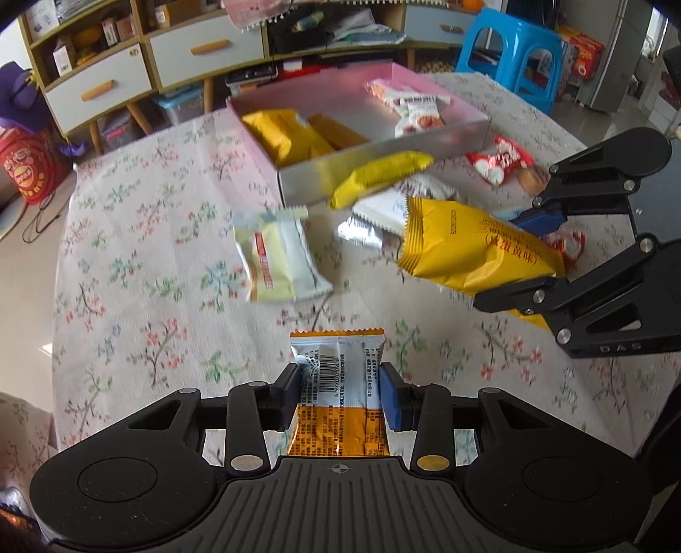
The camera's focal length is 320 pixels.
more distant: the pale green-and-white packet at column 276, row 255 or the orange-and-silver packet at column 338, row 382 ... the pale green-and-white packet
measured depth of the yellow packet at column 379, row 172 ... 206 mm
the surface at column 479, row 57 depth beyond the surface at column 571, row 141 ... 719 mm
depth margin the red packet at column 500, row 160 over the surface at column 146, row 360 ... 83 mm
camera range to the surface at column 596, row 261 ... 246 mm
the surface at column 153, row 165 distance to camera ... 318 mm
